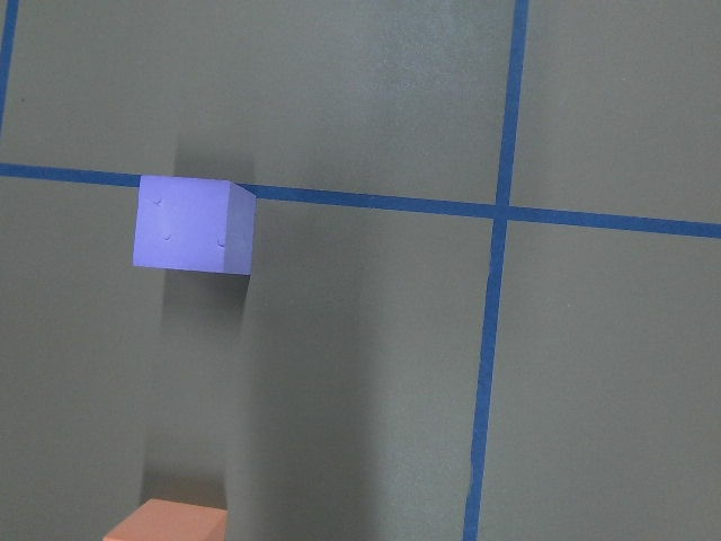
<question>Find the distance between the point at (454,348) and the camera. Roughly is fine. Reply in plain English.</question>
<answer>The image puts the point at (454,348) at a depth of 0.38 m.</answer>
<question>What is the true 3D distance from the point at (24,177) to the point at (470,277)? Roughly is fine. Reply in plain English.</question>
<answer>The Euclidean distance from the point at (24,177) to the point at (470,277) measures 0.36 m.</answer>
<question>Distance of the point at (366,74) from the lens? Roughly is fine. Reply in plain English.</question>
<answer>The camera's distance to the point at (366,74) comes out to 0.39 m.</answer>
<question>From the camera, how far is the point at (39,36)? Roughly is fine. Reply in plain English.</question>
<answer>In camera coordinates, the point at (39,36) has a depth of 0.42 m.</answer>
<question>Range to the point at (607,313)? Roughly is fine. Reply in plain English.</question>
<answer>The z-distance from the camera to the point at (607,313) is 0.37 m.</answer>
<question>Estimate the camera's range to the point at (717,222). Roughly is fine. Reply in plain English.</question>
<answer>The camera's distance to the point at (717,222) comes out to 0.37 m.</answer>
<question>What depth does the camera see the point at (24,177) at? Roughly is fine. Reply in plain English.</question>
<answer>Along the camera's viewing axis, the point at (24,177) is 0.41 m out.</answer>
